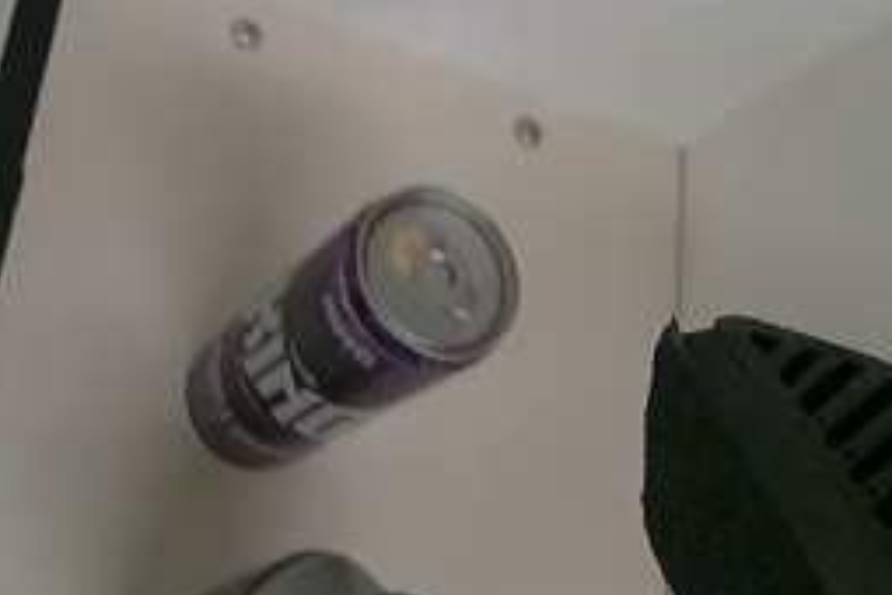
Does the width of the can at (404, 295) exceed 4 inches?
no
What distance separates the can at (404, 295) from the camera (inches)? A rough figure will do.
The camera sees the can at (404, 295) at a depth of 16 inches.
